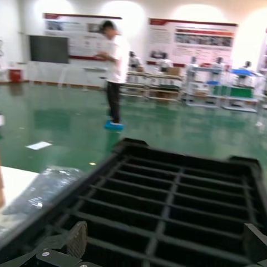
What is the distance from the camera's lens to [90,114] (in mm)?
4841

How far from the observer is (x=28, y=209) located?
52.7 cm

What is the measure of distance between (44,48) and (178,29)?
4.356 m

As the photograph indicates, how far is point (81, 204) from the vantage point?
372 millimetres

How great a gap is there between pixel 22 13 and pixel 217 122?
282.60 inches

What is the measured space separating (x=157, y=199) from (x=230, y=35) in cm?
713.5

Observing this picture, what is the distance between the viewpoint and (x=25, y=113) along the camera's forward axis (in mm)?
4543

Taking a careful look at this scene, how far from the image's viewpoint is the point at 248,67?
6.125 metres

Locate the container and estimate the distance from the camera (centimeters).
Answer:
[178,206], 36.7 centimeters

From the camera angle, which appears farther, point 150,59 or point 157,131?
point 150,59

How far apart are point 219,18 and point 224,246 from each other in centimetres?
729.6

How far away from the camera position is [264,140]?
376.5 centimetres

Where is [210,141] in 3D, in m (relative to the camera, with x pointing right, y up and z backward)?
(1.273, -0.142, -3.489)

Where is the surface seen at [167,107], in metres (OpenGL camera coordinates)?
(1.013, 0.778, -6.392)

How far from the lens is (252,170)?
0.445 metres

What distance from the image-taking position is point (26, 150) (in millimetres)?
2734

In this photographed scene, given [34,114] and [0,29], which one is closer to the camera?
[34,114]
